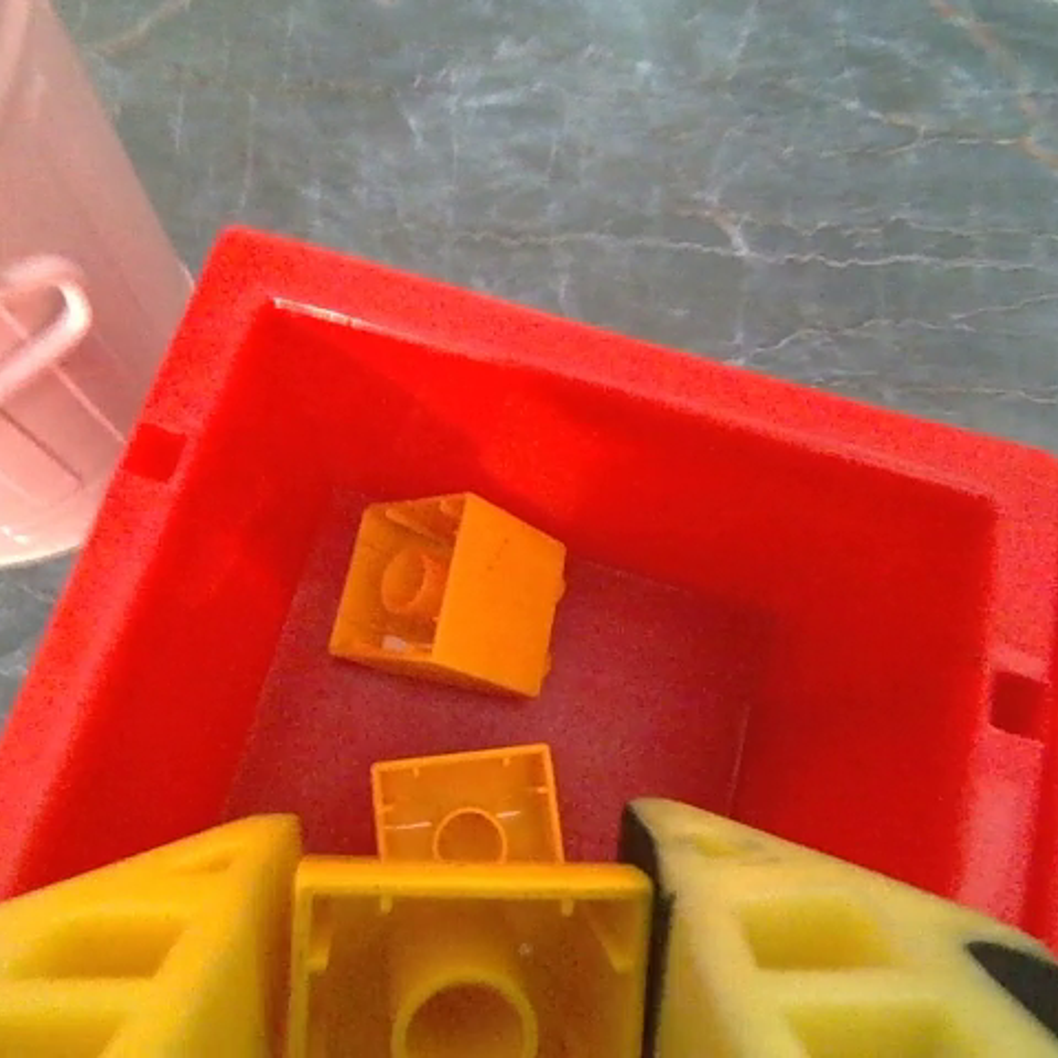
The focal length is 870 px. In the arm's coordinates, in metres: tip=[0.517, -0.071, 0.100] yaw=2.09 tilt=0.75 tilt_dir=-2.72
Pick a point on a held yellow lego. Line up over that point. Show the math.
Held yellow lego: pixel (463, 979)
Going straight down, the gripper lands at: (467, 852)
Offset right in the image ≈ -0.001 m
Offset up in the image ≈ -0.011 m
Image right, in the arm's axes = (cos(yaw), sin(yaw)) = (cos(2.09), sin(2.09)) = (-0.496, 0.868)
Image up, in the arm's axes = (-sin(yaw), cos(yaw)) = (-0.868, -0.496)
Move = offset right × image right + offset up × image up = -0.001 × (-0.496, 0.868) + (-0.011) × (-0.868, -0.496) = (0.010, 0.005) m
New position = tip + move = (0.517, -0.071) + (0.010, 0.005) = (0.527, -0.066) m
Length of the move = √(0.010² + 0.005²) = 0.011 m
Lined up before the move (within 0.02 m)? 0.011 < 0.02, so yes
